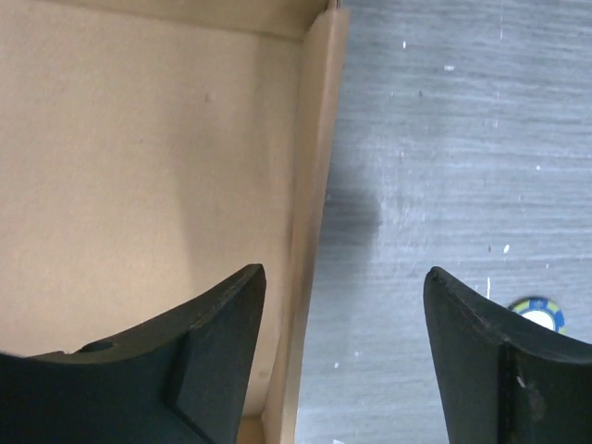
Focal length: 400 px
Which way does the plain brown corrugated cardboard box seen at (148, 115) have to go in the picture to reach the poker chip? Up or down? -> down
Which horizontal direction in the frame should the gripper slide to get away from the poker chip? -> left
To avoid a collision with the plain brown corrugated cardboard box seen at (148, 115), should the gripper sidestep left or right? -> right
